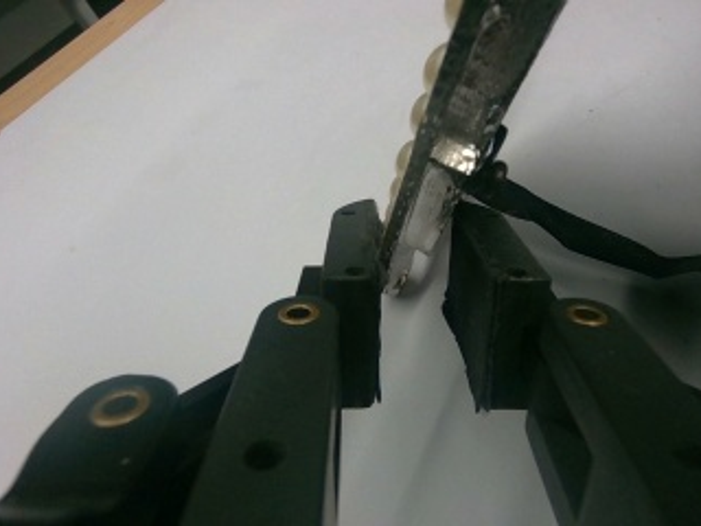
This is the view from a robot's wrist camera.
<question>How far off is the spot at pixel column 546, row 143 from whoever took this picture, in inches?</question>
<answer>about 6.8 in</answer>
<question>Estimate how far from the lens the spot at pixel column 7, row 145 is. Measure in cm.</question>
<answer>about 27.5 cm</answer>
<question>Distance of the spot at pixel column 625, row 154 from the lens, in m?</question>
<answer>about 0.159 m</answer>
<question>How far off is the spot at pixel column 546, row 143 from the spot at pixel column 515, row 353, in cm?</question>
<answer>about 11.8 cm</answer>
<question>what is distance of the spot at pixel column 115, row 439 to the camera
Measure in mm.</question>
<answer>about 57 mm</answer>
